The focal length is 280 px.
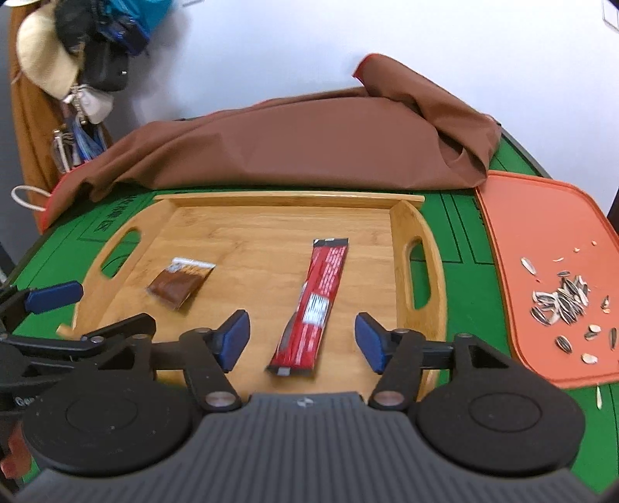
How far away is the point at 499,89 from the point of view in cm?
65.0

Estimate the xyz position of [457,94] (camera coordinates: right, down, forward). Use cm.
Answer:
(46.5, -46.7, 70.7)

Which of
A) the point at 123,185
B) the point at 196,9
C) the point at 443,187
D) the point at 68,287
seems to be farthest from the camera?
the point at 196,9

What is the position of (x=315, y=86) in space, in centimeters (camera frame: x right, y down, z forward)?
(3.2, -49.7, 79.9)

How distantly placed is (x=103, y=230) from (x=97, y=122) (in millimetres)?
485

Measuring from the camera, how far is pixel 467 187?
0.362 metres

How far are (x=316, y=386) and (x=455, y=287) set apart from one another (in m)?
0.168

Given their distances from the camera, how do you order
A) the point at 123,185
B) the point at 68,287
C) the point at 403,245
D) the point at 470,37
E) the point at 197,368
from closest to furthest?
the point at 197,368, the point at 68,287, the point at 403,245, the point at 123,185, the point at 470,37

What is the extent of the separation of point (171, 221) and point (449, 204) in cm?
38.6

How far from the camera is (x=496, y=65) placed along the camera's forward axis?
0.603 meters

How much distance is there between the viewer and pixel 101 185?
433mm

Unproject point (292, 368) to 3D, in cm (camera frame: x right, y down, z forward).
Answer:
(-0.9, 8.7, 19.4)

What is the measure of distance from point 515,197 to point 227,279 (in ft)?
1.371

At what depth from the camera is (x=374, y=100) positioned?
486 mm

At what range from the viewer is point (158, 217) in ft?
1.201

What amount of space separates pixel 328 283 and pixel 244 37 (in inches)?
33.60

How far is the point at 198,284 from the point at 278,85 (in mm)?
776

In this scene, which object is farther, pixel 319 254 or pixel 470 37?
pixel 470 37

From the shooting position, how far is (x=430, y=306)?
20.5 centimetres

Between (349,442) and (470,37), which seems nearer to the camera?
(349,442)

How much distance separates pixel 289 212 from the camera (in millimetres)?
357

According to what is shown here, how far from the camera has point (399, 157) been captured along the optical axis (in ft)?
1.279

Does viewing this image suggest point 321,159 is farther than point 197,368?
Yes
